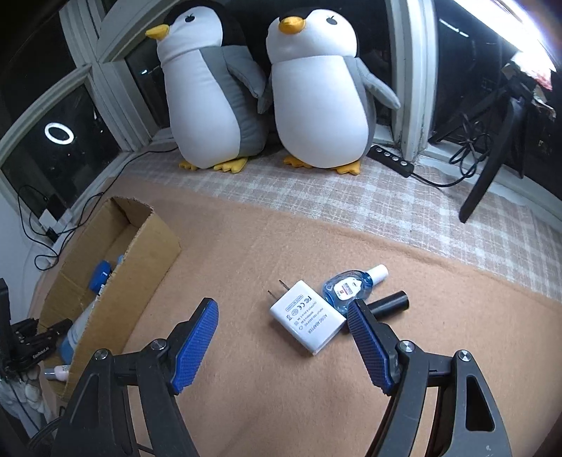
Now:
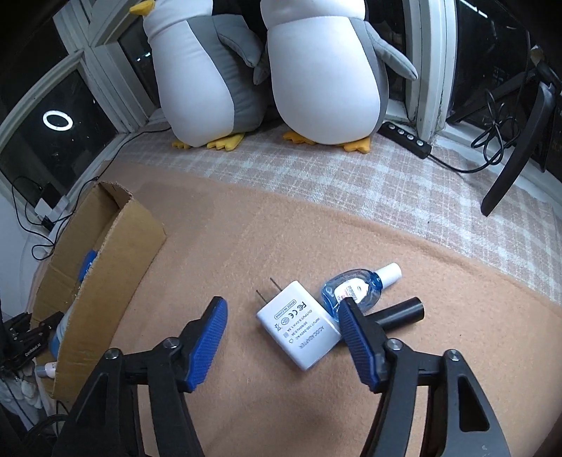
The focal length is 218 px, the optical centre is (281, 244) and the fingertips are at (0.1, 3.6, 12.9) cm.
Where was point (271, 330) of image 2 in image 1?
[283, 321]
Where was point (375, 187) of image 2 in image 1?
[364, 204]
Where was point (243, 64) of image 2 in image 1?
[249, 94]
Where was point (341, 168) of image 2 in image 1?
[335, 189]
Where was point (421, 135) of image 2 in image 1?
[405, 156]
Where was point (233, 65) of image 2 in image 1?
[240, 95]
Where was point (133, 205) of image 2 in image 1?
[154, 218]
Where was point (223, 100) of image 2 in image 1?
[231, 126]
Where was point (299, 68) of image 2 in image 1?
[299, 101]
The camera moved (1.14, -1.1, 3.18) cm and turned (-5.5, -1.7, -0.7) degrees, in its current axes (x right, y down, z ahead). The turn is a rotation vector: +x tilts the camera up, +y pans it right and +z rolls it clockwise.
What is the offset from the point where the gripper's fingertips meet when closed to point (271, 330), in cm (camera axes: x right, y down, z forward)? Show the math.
Same point in image 1: (283, 321)
Lens distortion: small
With the camera's turn undone = (283, 321) rotated by (5.5, 1.7, 0.7) degrees = (289, 298)
Parallax in y = 298 - 330 = -32 px
Pixels from centre = 298 - 244 = 54 px
Depth = (focal length · move down - pixels from centre · move ahead) / parallax = (218 · (-1.1) - 54 · 3.18) / (-32) = (-239.8 - 171.72) / (-32) = -411.52 / (-32) = 12.9 cm
Right of the camera ≈ -0.6 cm
Down from the camera ≈ 5.4 cm
From the fingertips = (right, down, depth) - fingertips = (-0.6, 5.4, 12.9) - (0.1, 3.6, 12.9) = (-0.7, 1.8, 0.0) cm
Between the fingers? maybe
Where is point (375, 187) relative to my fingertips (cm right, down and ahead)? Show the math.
Same point in image 1: (364, 204)
Lens distortion: small
With the camera's turn undone = (364, 204) rotated by (5.5, 1.7, 0.7) degrees = (374, 182)
Parallax in y = 182 - 187 = -5 px, too small to triangulate
Estimated depth ≈ 18.5 cm
Right of the camera ≈ 8.7 cm
Down from the camera ≈ -5.3 cm
From the fingertips = (right, down, depth) - fingertips = (8.7, -5.3, 18.5) - (0.1, 3.6, 12.9) = (8.6, -8.9, 5.6) cm
Between the fingers? no
